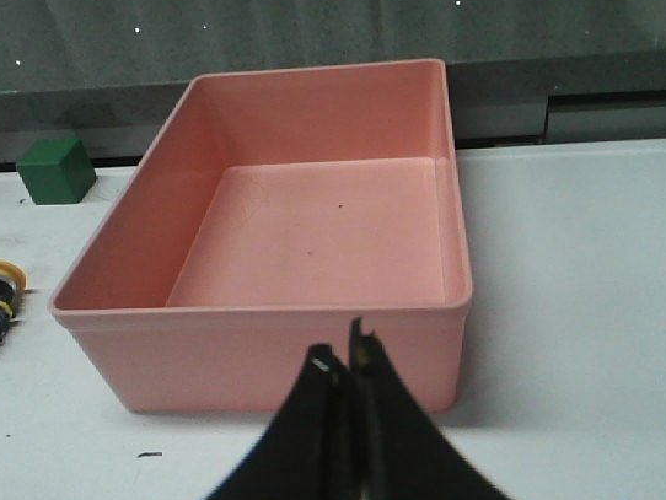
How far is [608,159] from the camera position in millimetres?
576

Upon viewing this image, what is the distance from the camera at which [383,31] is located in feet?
2.11

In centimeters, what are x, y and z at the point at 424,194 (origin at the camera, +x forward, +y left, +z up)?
(56.1, -8.5, 5.2)

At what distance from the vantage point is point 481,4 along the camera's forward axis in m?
0.67

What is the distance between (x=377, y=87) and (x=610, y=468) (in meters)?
0.37

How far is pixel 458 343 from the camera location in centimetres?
33.6

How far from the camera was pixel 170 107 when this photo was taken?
24.17 inches

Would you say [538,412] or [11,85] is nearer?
[538,412]

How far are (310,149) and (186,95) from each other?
0.13m

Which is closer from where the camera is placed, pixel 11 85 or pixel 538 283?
pixel 538 283

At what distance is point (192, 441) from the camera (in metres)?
0.39

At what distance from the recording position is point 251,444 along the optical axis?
0.38 metres

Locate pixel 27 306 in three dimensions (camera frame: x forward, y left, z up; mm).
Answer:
(510, 254, -47)

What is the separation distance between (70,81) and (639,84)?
558mm

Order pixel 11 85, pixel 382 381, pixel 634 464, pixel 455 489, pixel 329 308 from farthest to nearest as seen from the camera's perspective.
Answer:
pixel 11 85 → pixel 634 464 → pixel 329 308 → pixel 382 381 → pixel 455 489

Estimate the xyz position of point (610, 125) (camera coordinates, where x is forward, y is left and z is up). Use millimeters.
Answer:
(596, -273, 123)

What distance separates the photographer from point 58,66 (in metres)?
0.66

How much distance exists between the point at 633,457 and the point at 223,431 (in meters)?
0.24

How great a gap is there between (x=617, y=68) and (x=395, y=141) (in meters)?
0.21

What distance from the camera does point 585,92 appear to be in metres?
0.56

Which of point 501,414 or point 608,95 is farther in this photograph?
point 608,95

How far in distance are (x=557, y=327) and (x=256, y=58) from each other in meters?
0.40

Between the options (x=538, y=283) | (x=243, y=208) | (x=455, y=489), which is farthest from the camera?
(x=243, y=208)
